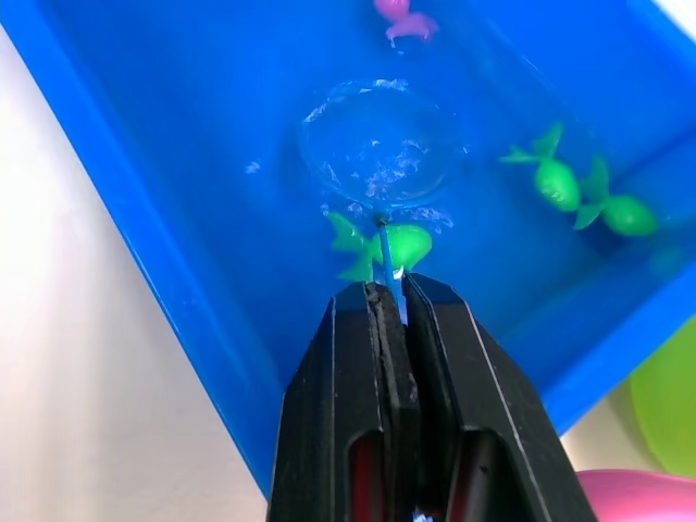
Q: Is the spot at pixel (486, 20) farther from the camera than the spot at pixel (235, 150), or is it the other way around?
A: The spot at pixel (486, 20).
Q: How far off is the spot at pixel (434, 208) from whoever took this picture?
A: 0.170 m.
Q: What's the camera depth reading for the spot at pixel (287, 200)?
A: 0.161 m.
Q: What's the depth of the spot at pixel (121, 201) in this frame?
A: 0.100 m.
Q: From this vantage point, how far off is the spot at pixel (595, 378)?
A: 0.104 m.
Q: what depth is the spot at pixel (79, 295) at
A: 0.152 m.
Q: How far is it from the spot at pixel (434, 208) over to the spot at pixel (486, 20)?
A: 0.101 m.
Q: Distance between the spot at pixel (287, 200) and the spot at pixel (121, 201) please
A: 0.069 m.
